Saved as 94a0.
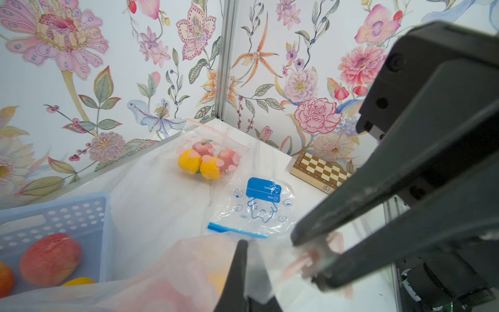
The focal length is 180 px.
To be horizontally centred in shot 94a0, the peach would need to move right.
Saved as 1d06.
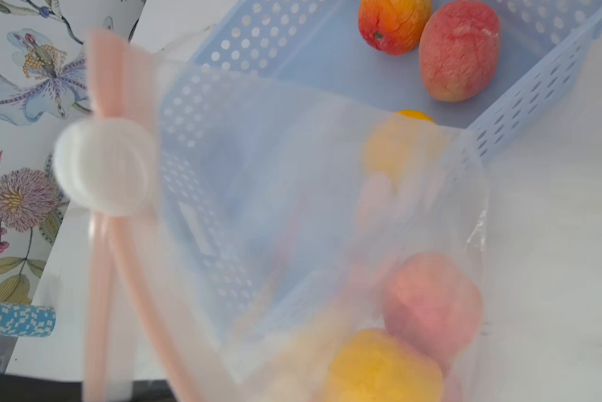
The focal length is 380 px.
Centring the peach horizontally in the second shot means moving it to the left.
